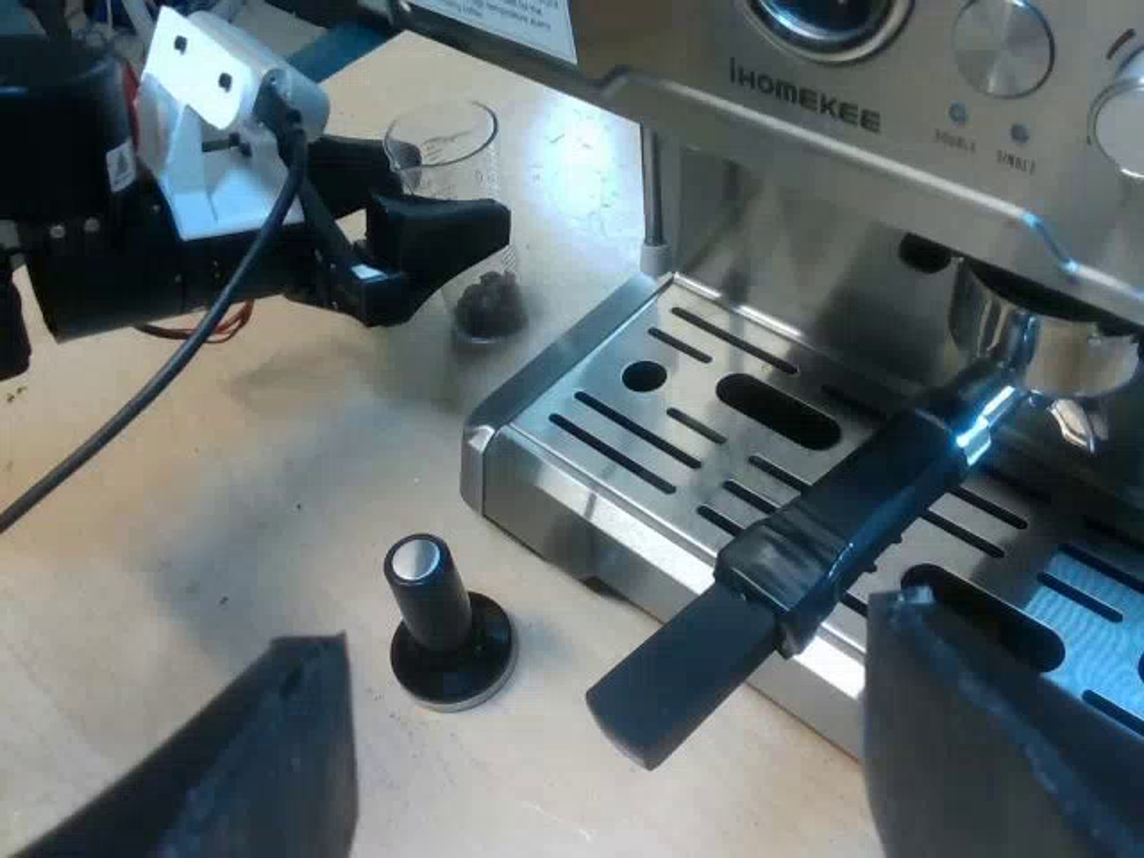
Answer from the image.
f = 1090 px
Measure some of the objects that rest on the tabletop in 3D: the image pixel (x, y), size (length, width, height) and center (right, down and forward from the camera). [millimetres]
- black coffee tamper: [453, 647]; [48, 38, 72]; [-48, 74, 414] mm

